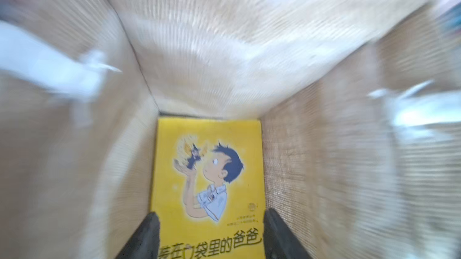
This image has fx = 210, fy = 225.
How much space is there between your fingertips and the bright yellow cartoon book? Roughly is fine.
approx. 18 cm
